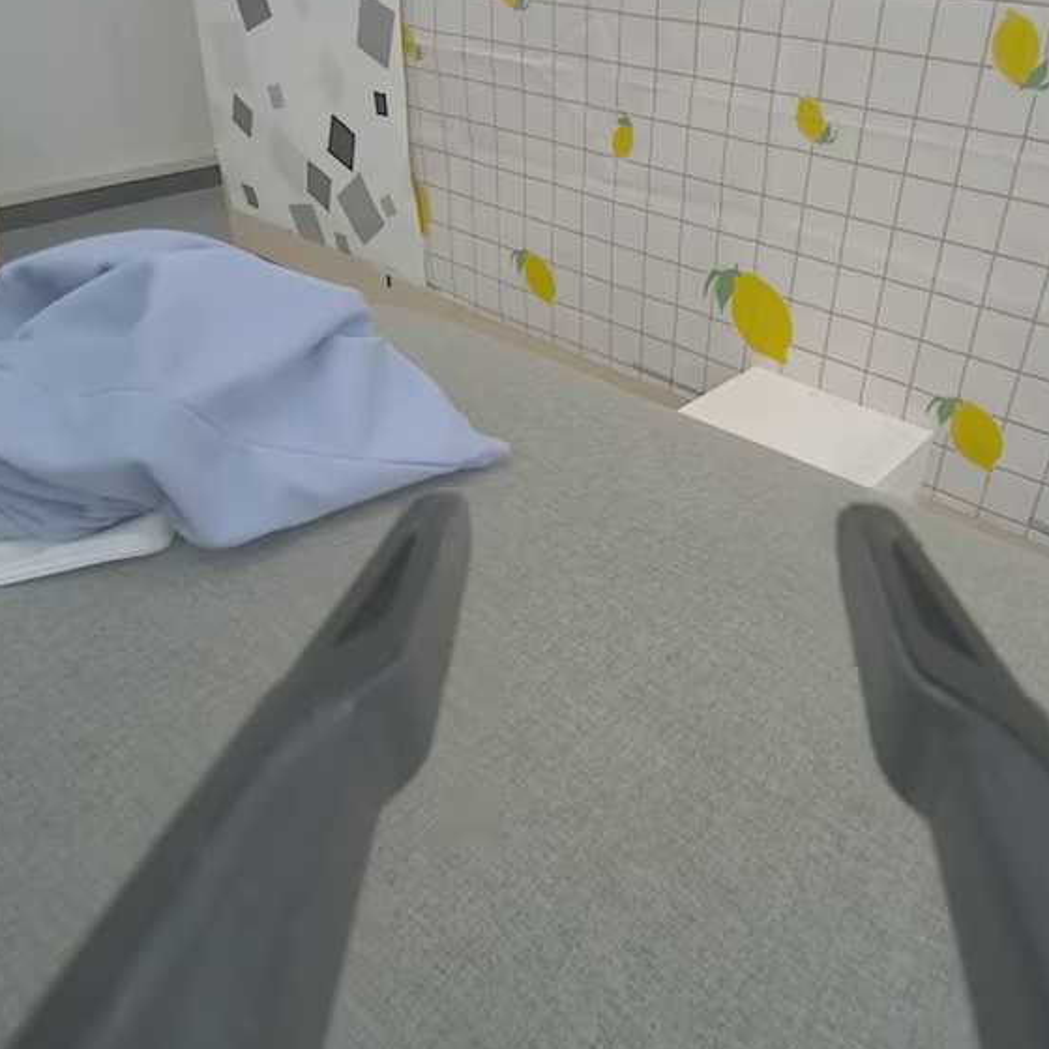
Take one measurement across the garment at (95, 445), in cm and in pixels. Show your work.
Real span ~ 13.6 cm
Opposite edges: (61, 244), (115, 561)
Span in the image = sqrt((115 - 61)**2 + (561 - 244)**2) = 322 px
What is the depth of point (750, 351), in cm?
104.9
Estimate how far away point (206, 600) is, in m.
0.342
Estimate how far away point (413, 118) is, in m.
1.263
